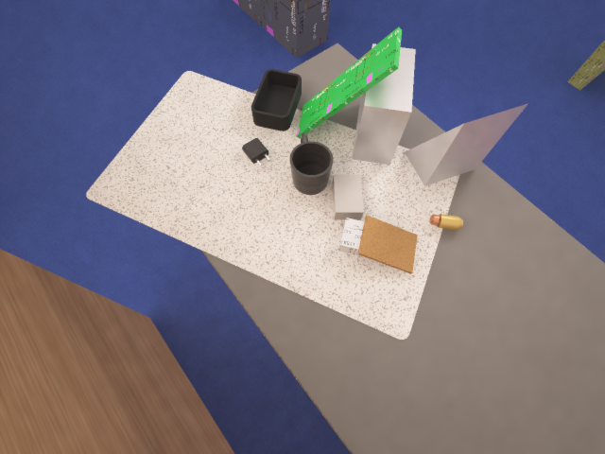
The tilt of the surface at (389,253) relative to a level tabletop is 18°.
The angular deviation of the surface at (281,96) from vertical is 90°.
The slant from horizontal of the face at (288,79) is 90°.
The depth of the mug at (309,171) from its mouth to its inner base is 6 cm.
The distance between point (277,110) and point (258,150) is 11 cm.
